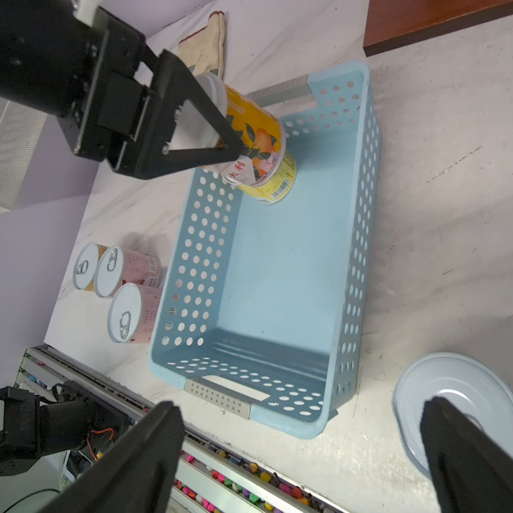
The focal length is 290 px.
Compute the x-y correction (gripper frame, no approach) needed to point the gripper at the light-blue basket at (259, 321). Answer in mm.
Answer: It's 50 mm left and 136 mm down in the gripper's frame.
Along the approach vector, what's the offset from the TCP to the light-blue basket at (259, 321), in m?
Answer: Roughly 0.21 m ahead of the tips.
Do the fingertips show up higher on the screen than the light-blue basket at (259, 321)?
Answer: No.
